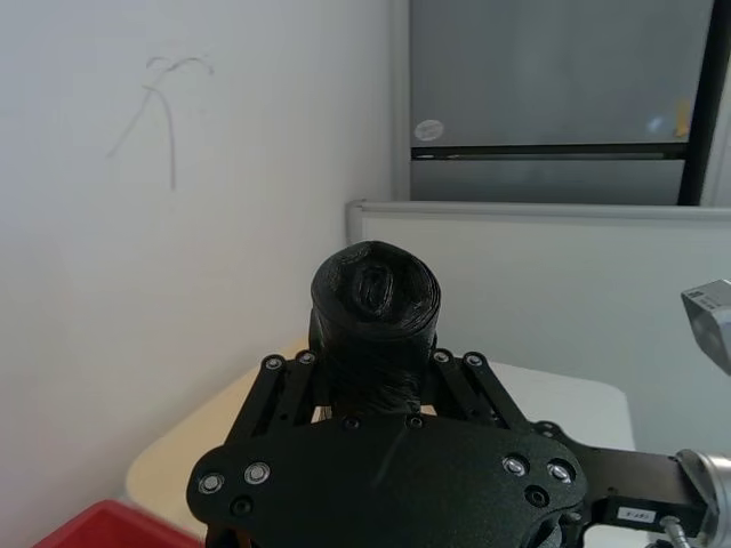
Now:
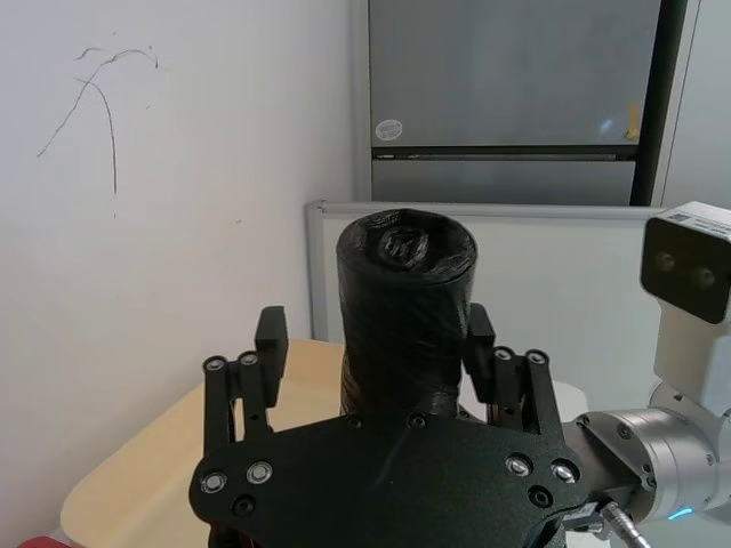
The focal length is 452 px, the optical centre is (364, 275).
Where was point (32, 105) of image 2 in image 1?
[106, 111]
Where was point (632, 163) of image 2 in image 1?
[681, 162]
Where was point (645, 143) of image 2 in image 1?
[695, 141]
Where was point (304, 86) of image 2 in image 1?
[346, 88]
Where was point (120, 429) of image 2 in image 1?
[174, 410]
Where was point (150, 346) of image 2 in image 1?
[201, 334]
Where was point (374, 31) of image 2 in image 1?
[414, 33]
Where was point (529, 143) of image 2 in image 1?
[571, 142]
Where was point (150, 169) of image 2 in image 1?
[204, 168]
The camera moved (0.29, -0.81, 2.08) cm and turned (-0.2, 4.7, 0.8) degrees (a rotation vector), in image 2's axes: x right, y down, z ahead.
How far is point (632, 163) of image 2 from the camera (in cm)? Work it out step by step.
In image 1: (681, 162)
Lens distortion: small
Corrected for the turn = (681, 162) rotated by (0.2, -4.7, -0.8) degrees = (627, 162)
Disparity in x = 627 - 632 = -5 px, too small to triangulate
Depth by eye: about 99.4 cm
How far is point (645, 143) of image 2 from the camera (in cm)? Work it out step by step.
In image 1: (695, 141)
Lens distortion: small
Corrected for the turn = (695, 141) rotated by (0.2, -4.7, -0.8) degrees = (640, 142)
Disparity in x = 640 - 645 = -5 px, too small to triangulate
Depth by eye: about 99.0 cm
